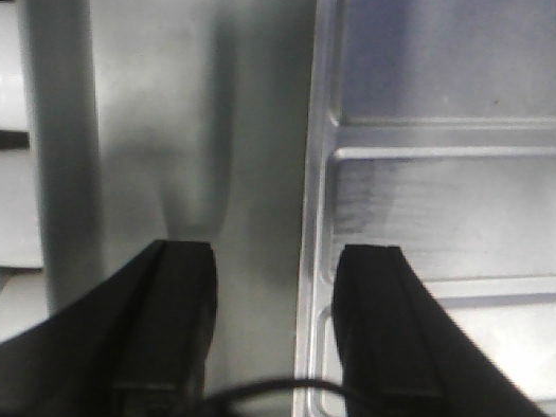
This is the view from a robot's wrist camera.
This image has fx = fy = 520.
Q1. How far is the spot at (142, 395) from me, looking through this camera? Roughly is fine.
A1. 8 centimetres

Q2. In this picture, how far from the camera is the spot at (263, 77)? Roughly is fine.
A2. 12 centimetres

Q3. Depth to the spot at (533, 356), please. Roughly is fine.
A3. 16 centimetres

